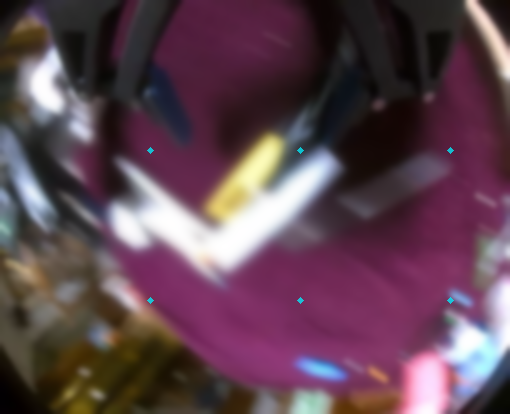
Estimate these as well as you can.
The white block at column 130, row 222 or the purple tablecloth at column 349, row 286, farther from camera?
Farther: the white block
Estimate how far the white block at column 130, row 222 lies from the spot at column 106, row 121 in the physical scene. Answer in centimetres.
Straight line: 14.8 cm.
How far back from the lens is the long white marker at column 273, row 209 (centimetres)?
About 14.5 cm.
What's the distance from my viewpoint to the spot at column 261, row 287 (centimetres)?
It's 19.6 cm away.
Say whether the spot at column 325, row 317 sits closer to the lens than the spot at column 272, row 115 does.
no
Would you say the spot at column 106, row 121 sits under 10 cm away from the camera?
no
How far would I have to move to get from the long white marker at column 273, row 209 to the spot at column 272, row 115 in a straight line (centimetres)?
About 6.9 cm, straight-line.
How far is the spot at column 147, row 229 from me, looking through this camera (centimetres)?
Somewhere near 19.3 cm.
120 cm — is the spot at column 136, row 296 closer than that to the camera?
no
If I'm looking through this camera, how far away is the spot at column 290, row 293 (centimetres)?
Around 18.5 cm.
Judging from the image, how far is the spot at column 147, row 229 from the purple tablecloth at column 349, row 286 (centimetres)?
approx 21.7 cm
